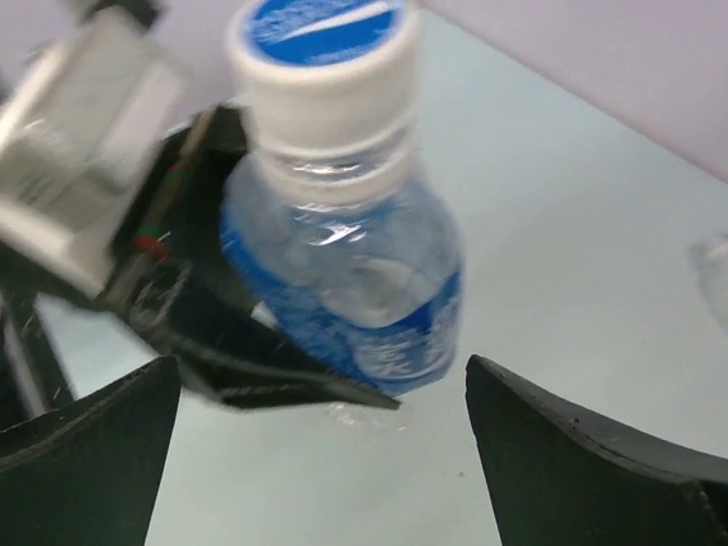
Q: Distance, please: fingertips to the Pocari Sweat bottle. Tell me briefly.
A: roughly 5.3 cm
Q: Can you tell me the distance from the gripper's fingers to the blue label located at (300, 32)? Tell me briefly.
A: Close to 9.4 cm.
